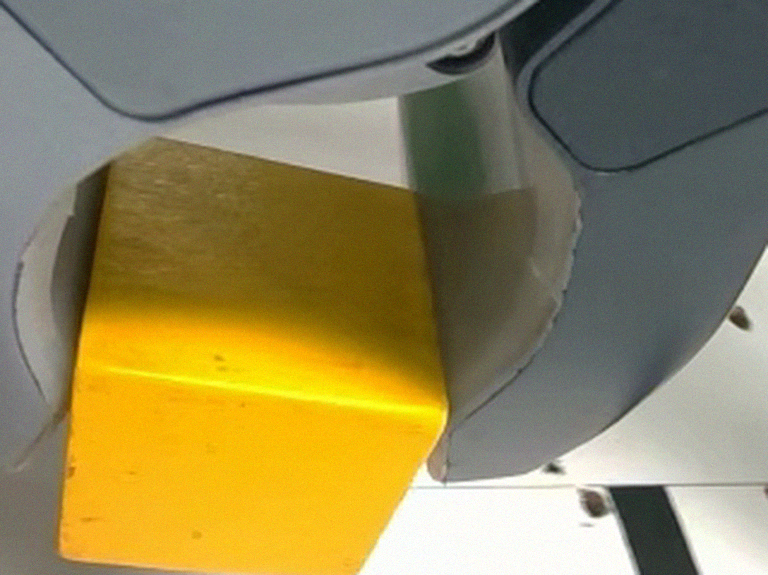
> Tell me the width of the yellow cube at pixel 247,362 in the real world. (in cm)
3.9 cm
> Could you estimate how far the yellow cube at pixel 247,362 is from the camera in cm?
9.7 cm
